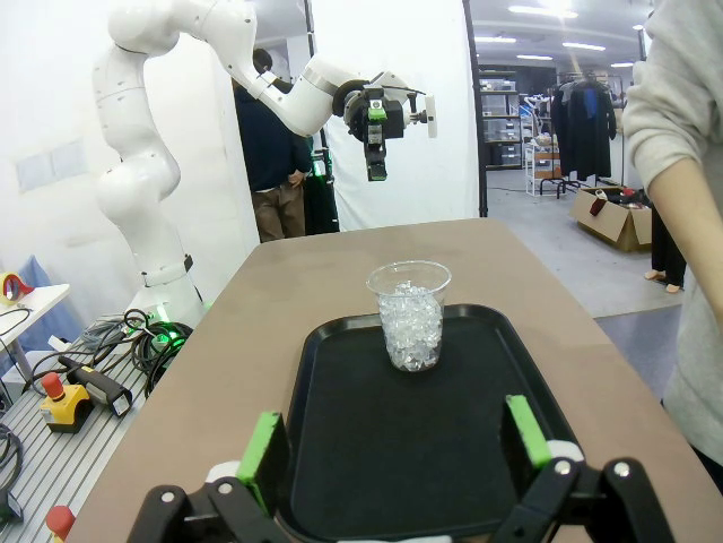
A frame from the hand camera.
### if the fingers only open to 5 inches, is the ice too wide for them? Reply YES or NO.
NO

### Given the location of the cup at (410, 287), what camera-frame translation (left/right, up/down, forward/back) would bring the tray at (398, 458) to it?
right by 0.9 inches; up by 5.7 inches; forward by 4.2 inches

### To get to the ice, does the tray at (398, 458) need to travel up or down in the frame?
up

